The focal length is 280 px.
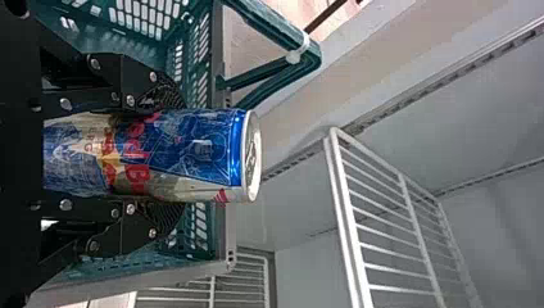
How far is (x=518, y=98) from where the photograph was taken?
28.5cm

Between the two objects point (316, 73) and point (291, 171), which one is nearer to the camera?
point (316, 73)

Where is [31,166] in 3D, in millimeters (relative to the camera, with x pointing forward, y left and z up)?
(85, 75, -4)

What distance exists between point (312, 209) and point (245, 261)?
0.925ft

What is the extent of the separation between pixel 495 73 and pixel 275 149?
227mm

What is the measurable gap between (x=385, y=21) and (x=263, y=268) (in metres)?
0.648

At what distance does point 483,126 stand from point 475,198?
0.197 m

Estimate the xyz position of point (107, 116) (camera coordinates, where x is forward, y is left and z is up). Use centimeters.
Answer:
(15.6, 9.6, 2.1)

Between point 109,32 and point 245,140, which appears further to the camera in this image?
point 109,32

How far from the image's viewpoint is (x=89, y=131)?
152 mm

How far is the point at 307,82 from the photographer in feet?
0.870

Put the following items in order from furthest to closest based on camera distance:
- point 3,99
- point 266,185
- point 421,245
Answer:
1. point 266,185
2. point 421,245
3. point 3,99

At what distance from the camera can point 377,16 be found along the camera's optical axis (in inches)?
8.66

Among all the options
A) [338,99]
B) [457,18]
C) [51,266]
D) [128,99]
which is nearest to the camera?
[51,266]

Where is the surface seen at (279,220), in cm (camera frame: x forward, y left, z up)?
(53.3, -0.5, -12.9)

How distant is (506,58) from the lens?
0.780 feet

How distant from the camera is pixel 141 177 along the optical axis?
146 millimetres

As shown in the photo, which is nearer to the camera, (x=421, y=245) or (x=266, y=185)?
(x=421, y=245)

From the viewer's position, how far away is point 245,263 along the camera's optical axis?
68.0 centimetres

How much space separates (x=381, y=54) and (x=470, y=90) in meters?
0.110

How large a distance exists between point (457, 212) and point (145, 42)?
1.744 feet

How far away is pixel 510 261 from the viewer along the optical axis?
1.352 ft

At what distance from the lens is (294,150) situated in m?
0.336
